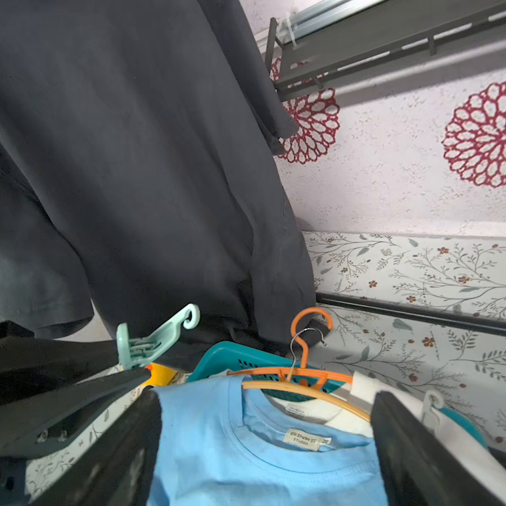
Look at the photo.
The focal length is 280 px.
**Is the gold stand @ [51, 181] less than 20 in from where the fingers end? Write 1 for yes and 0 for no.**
I don't see the gold stand anywhere in the frame.

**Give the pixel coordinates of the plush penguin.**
The camera can't see the plush penguin from here.

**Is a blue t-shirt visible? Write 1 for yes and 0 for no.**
1

